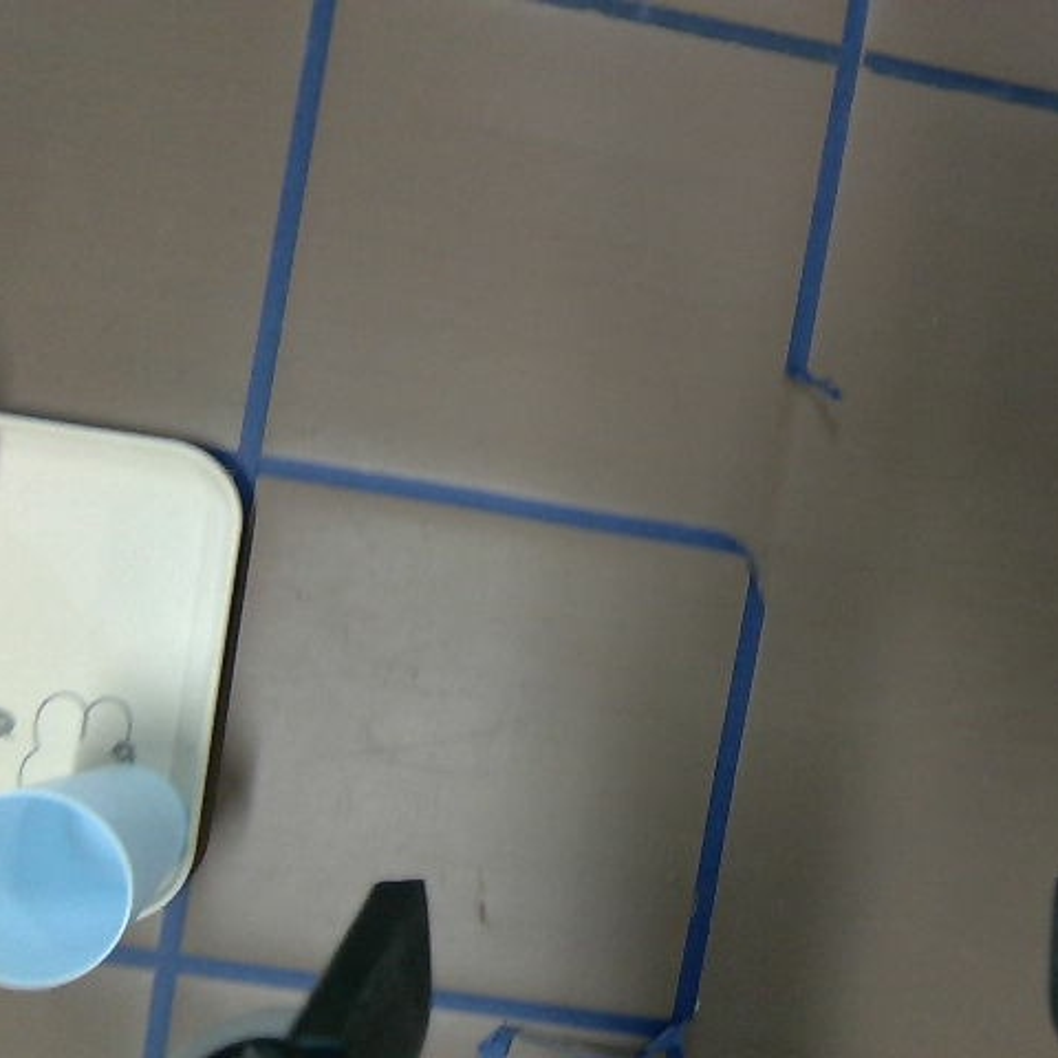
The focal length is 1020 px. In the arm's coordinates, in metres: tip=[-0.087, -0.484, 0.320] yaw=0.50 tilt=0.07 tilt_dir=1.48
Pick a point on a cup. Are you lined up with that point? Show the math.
Cup: at (65, 858)
Going straight down, the gripper lands at: (676, 617)
Error right in the picture ≈ -0.271 m
Error up in the picture ≈ -0.095 m
Picture right, in the arm's axes = (cos(yaw), sin(yaw)) = (cos(0.50), sin(0.50)) = (0.878, 0.479)
Picture up, in the arm's axes = (-sin(yaw), cos(yaw)) = (-0.479, 0.878)
Move = error right · picture right + error up · picture up = -0.271 · (0.878, 0.479) + (-0.095) · (-0.479, 0.878) = (-0.192, -0.213) m
Target = tip + move = (-0.087, -0.484) + (-0.192, -0.213) = (-0.279, -0.697) m
Length of the move = √((-0.192)² + (-0.213)²) = 0.287 m
Lined up (within 0.02 m)? 0.287 ≥ 0.02, so no
